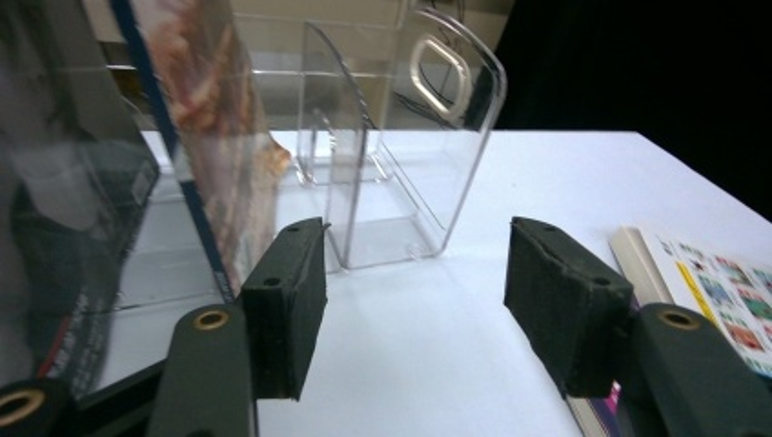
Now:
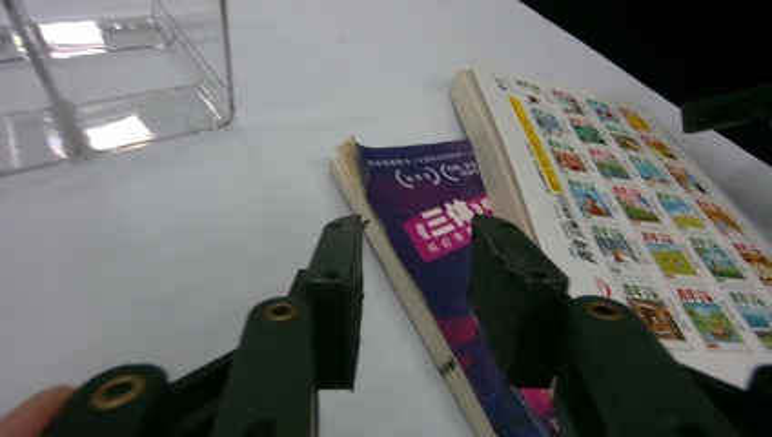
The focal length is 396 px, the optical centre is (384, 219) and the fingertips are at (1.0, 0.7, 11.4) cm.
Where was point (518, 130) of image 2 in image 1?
[689, 297]
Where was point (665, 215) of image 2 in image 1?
out of view
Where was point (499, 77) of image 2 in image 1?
[664, 240]
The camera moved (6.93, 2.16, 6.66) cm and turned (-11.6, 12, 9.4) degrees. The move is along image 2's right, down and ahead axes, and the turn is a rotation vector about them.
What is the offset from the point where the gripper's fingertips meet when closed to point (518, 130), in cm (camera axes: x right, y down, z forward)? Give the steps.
Match in image 1: (689, 297)
Lens distortion: small
Corrected for the turn = (689, 297) rotated by (11.6, -12, -9.4) degrees = (574, 174)
Shift in x = 574 - 518 = 56 px
Pixels from centre = 574 - 384 = 190 px
Depth = (focal length × move right - pixels from centre × move ahead) / shift = (396 × 6.93 - 190 × 6.66) / 56 = (2744.28 - 1265.4) / 56 = 1478.88 / 56 = 26.4 cm
Right of the camera = (x - centre x) × depth / focal length = (518 - 384) × 26.4 / 396 = 8.9 cm
Down from the camera = (y - centre y) × depth / focal length = (130 - 219) × 26.4 / 396 = -5.9 cm
Offset = (right, down, depth) - fingertips = (8.9, -5.9, 26.4) - (1.0, 0.7, 11.4) = (7.9, -6.6, 15.0) cm
If I closed now, would that point be between the fingertips? no
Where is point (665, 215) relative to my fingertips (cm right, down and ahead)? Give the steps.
Match in image 1: out of view, so can't triangulate
Depth ≈ 24.4 cm
Right of the camera ≈ 17.5 cm
Down from the camera ≈ -0.2 cm
Offset = (right, down, depth) - fingertips = (17.5, -0.2, 24.4) - (1.0, 0.7, 11.4) = (16.5, -0.9, 13.0) cm
If I closed now, would that point be between the fingertips? no
